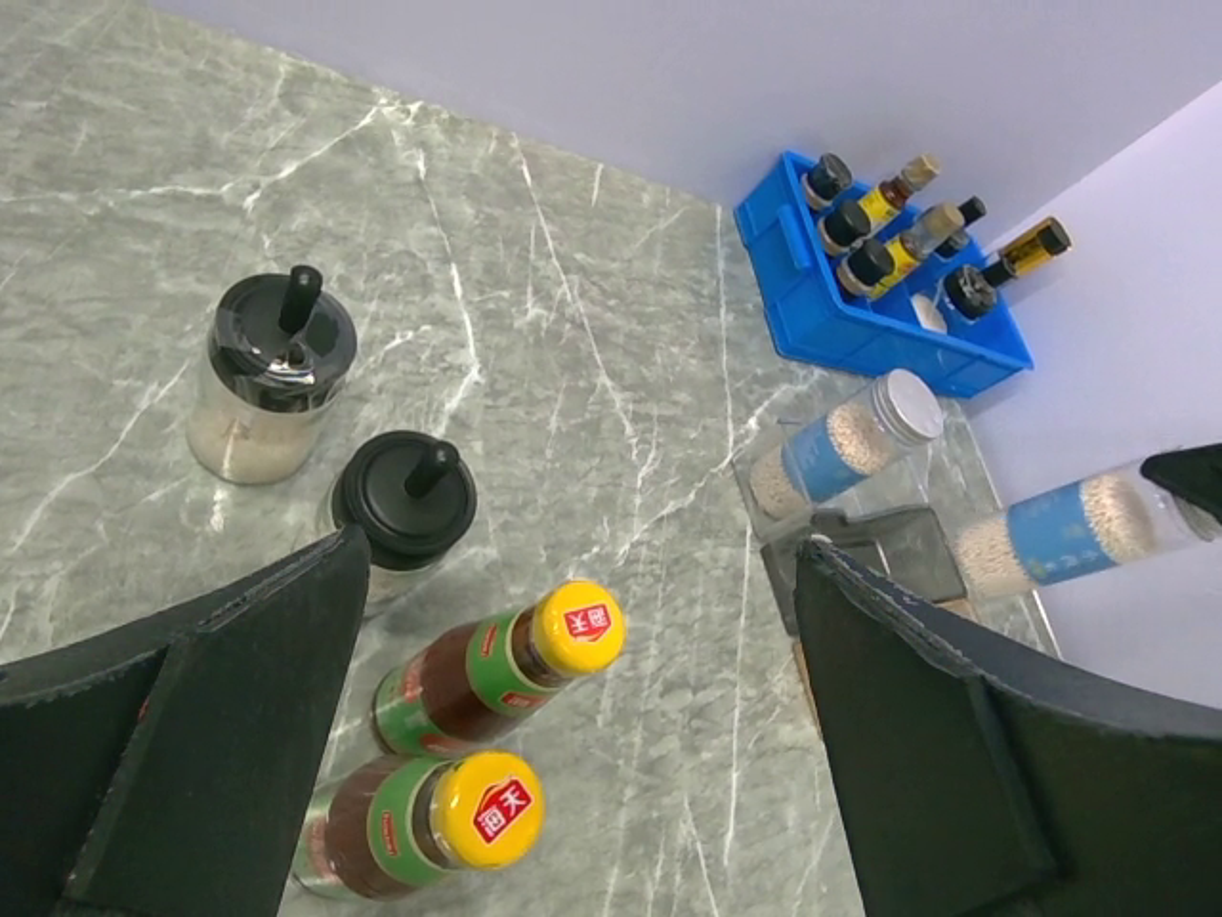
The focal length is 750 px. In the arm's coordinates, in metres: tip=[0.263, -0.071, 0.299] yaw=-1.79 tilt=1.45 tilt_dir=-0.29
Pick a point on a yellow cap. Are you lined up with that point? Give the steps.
Yellow cap: pixel (579, 629)
Going straight down, the gripper lands at: (282, 763)
Offset right in the image ≈ 0.056 m
Offset up in the image ≈ 0.024 m
Image right, in the arm's axes = (cos(yaw), sin(yaw)) = (cos(-1.79), sin(-1.79)) = (-0.217, -0.976)
Image up, in the arm's axes = (-sin(yaw), cos(yaw)) = (0.976, -0.217)
Move = offset right × image right + offset up × image up = 0.056 × (-0.217, -0.976) + 0.024 × (0.976, -0.217) = (0.011, -0.060) m
New position = tip + move = (0.263, -0.071) + (0.011, -0.060) = (0.274, -0.131) m
Length of the move = √(0.011² + (-0.060)²) = 0.061 m
Lined up (within 0.02 m)? 0.061 ≥ 0.02, so no
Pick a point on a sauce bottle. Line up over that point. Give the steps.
Sauce bottle: pixel (493, 669)
Going straight down, the gripper lands at: (282, 763)
Offset right in the image ≈ 0.045 m
Offset up in the image ≈ 0.019 m
Image right, in the arm's axes = (cos(yaw), sin(yaw)) = (cos(-1.79), sin(-1.79)) = (-0.217, -0.976)
Image up, in the arm's axes = (-sin(yaw), cos(yaw)) = (0.976, -0.217)
Move = offset right × image right + offset up × image up = 0.045 × (-0.217, -0.976) + 0.019 × (0.976, -0.217) = (0.009, -0.048) m
New position = tip + move = (0.263, -0.071) + (0.009, -0.048) = (0.272, -0.119) m
Length of the move = √(0.009² + (-0.048)²) = 0.049 m
Lined up before moving (within 0.02 m)? 0.049 ≥ 0.02, so no
